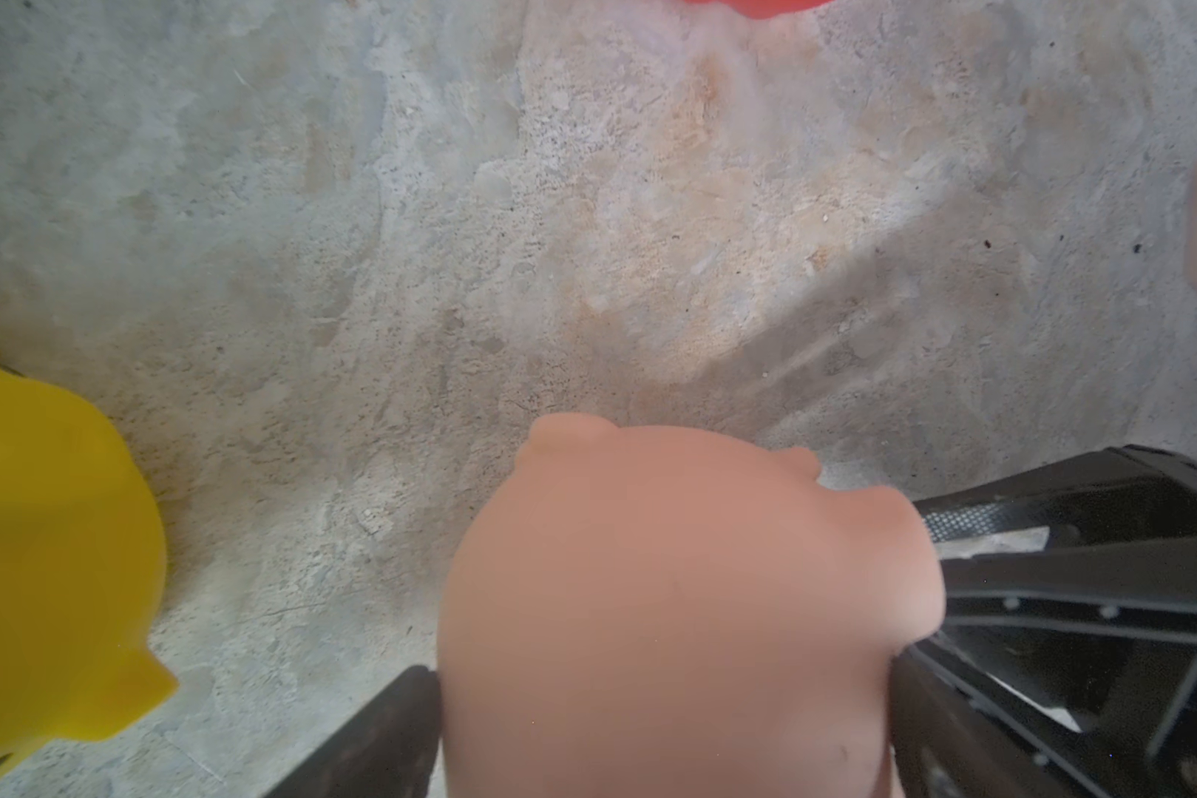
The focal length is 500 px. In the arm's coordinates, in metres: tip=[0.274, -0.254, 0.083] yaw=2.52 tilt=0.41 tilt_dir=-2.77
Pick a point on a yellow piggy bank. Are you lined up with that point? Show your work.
Yellow piggy bank: pixel (90, 673)
Spot straight below the gripper: (615, 532)
Gap right in the picture ≈ -0.118 m
Gap up in the picture ≈ -0.006 m
Picture right, in the arm's axes = (cos(yaw), sin(yaw)) = (cos(2.52), sin(2.52)) = (-0.813, 0.582)
Picture up, in the arm's axes = (-sin(yaw), cos(yaw)) = (-0.582, -0.813)
Move = gap right × picture right + gap up × picture up = -0.118 × (-0.813, 0.582) + (-0.006) × (-0.582, -0.813) = (0.099, -0.064) m
Goal = tip + move = (0.274, -0.254) + (0.099, -0.064) = (0.373, -0.318) m
Length of the move = √(0.099² + (-0.064)²) = 0.118 m
Lined up (within 0.02 m)? 0.118 ≥ 0.02, so no
